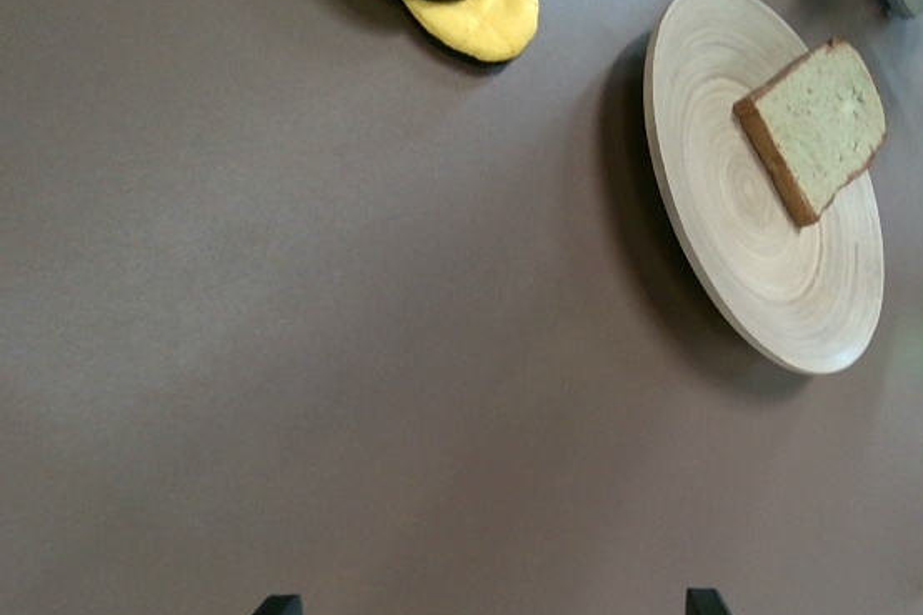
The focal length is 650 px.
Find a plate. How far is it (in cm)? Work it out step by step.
Location: (802, 290)
Edges: (673, 4), (851, 364)
Size in the image = sqrt((851 - 673)**2 + (364 - 4)**2) = 402 px
True size ~ 29.2 cm
Depth = focal length * true size / size in the image = 650 * 29.2 / 402 = 47.2 cm
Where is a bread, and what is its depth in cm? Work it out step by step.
Location: (812, 120)
Edges: (787, 67), (850, 181)
Size in the image = sqrt((850 - 787)**2 + (181 - 67)**2) = 130 px
True size ~ 10.9 cm
Depth = focal length * true size / size in the image = 650 * 10.9 / 130 = 54.5 cm
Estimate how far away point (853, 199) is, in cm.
57.9
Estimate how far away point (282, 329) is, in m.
0.271
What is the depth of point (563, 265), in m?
0.382
